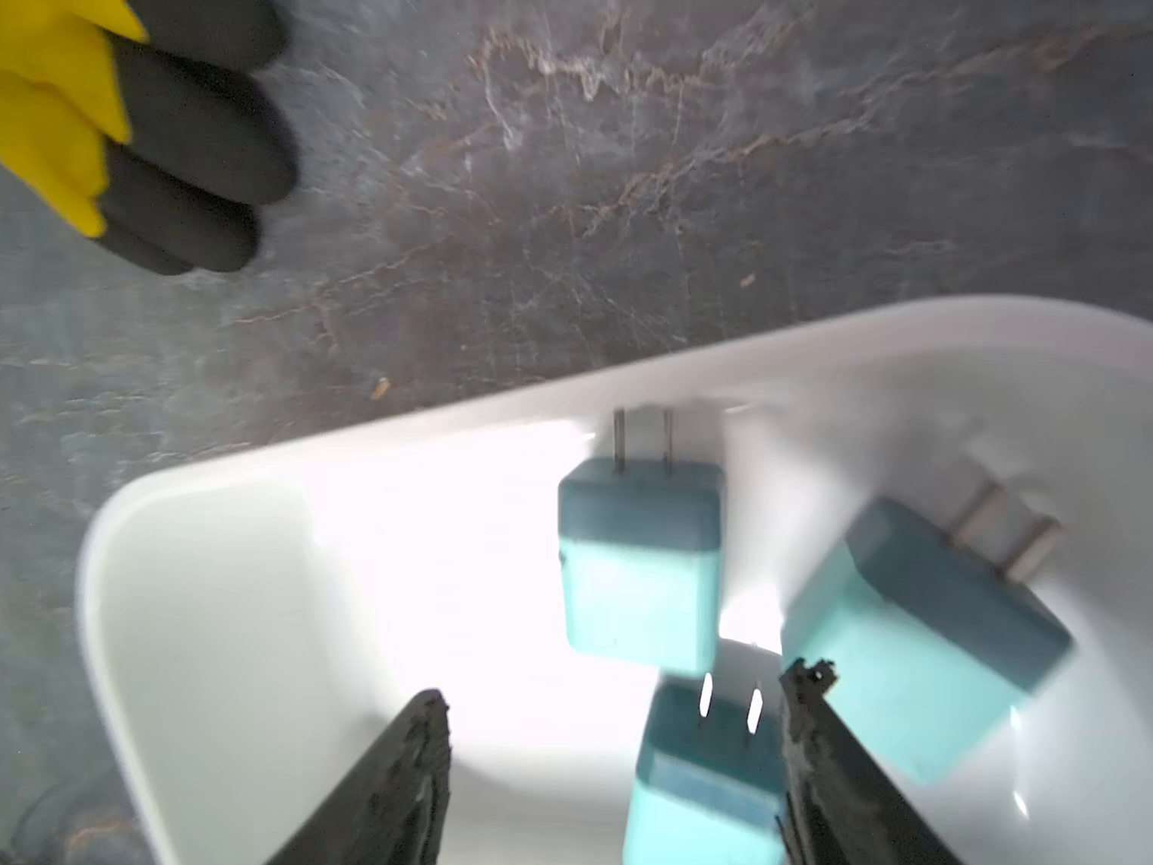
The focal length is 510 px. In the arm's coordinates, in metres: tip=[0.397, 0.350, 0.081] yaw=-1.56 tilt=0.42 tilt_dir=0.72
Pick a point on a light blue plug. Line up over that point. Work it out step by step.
Light blue plug: pixel (939, 641)
Where the gripper would land: (649, 645)
Offset right in the picture ≈ 0.062 m
Offset up in the picture ≈ 0.011 m
Picture right, in the arm's axes = (cos(yaw), sin(yaw)) = (cos(-1.56), sin(-1.56)) = (0.011, -1.000)
Picture up, in the arm's axes = (-sin(yaw), cos(yaw)) = (1.000, 0.011)
Move = offset right * picture right + offset up * picture up = 0.062 * (0.011, -1.000) + 0.011 * (1.000, 0.011) = (0.012, -0.062) m
Target = tip + move = (0.397, 0.350) + (0.012, -0.062) = (0.409, 0.288) m
Length of the move = sqrt(0.012^2 + (-0.062)^2) = 0.063 m
Lined up to begin with (within 0.02 m)? 0.063 >= 0.02, so no
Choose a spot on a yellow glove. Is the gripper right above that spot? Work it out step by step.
Yellow glove: pixel (140, 134)
Where the gripper would land: (649, 645)
Offset right in the picture ≈ -0.157 m
Offset up in the picture ≈ 0.127 m
Picture right, in the arm's axes = (cos(yaw), sin(yaw)) = (cos(-1.56), sin(-1.56)) = (0.011, -1.000)
Picture up, in the arm's axes = (-sin(yaw), cos(yaw)) = (1.000, 0.011)
Move = offset right * picture right + offset up * picture up = -0.157 * (0.011, -1.000) + 0.127 * (1.000, 0.011) = (0.125, 0.158) m
Target = tip + move = (0.397, 0.350) + (0.125, 0.158) = (0.522, 0.508) m
Length of the move = sqrt(0.125^2 + 0.158^2) = 0.201 m
Lined up (within 0.02 m)? 0.201 >= 0.02, so no
